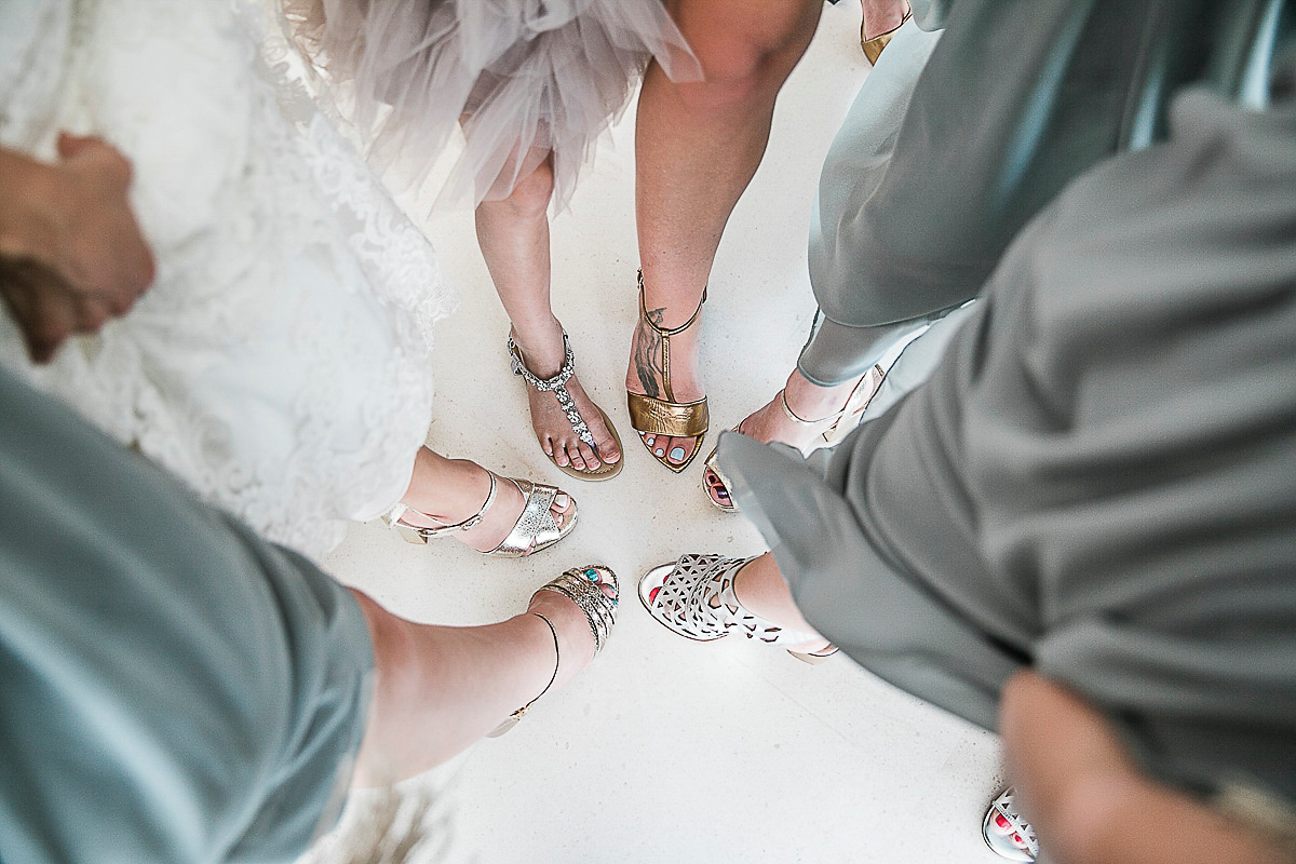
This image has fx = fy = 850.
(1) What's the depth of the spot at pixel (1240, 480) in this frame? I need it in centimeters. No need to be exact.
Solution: Maybe 37 centimeters.
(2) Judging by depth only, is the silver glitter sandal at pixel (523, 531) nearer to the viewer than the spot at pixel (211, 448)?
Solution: no
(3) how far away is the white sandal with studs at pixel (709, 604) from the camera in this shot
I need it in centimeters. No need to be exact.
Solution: Estimated at 91 centimeters.
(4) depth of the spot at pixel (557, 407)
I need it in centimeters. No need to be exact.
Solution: The spot at pixel (557, 407) sits about 102 centimeters away.
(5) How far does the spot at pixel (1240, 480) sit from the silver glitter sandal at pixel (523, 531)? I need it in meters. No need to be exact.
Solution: Close to 0.74 meters.
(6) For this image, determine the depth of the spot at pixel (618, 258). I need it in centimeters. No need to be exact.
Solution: Close to 113 centimeters.
